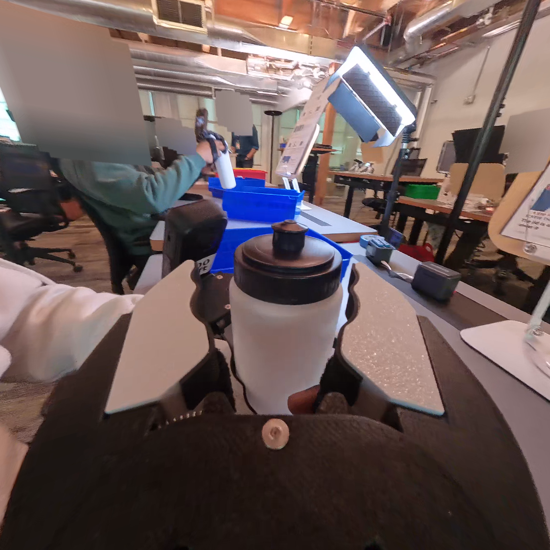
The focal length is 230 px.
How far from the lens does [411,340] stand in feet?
0.255

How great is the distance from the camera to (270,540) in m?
0.037

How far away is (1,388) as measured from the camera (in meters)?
1.038

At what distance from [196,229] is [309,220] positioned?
82.6cm

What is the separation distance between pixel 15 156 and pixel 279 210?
237.6cm

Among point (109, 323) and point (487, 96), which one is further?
point (487, 96)

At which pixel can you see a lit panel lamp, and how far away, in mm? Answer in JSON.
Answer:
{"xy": [375, 98], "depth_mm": 677}

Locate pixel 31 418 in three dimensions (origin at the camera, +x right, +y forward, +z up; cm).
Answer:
(-97.5, 92.3, -57.2)

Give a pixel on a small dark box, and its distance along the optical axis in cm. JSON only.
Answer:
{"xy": [436, 280], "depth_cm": 48.5}

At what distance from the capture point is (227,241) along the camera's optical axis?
54.1 cm

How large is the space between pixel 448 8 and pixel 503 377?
4546mm

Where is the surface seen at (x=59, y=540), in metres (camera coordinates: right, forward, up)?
(-0.035, 0.037, -0.043)

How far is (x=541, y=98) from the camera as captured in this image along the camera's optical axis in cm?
322.1

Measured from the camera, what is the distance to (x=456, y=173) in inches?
65.66

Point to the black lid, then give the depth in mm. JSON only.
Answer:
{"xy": [287, 273], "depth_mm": 115}

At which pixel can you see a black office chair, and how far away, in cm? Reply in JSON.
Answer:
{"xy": [32, 220], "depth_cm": 185.9}

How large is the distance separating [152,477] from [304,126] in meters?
1.273

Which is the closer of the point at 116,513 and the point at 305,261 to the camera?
the point at 116,513

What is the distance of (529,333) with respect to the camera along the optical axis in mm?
378

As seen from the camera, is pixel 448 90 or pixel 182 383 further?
pixel 448 90

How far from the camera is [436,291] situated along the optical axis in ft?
1.599
